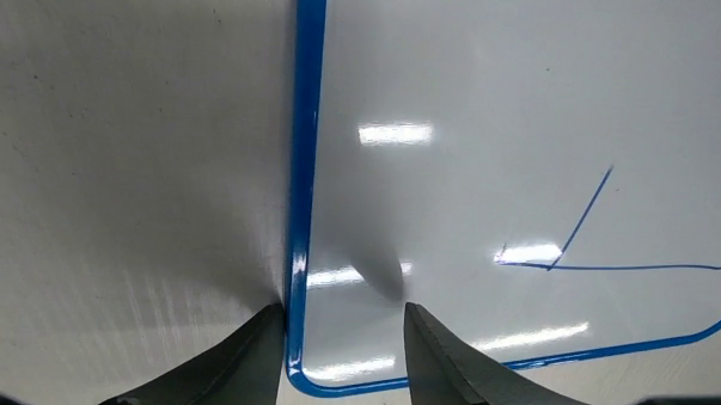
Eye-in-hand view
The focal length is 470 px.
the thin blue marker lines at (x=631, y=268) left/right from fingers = right 11.0cm
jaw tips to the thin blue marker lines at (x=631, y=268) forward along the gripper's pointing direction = 2.8cm
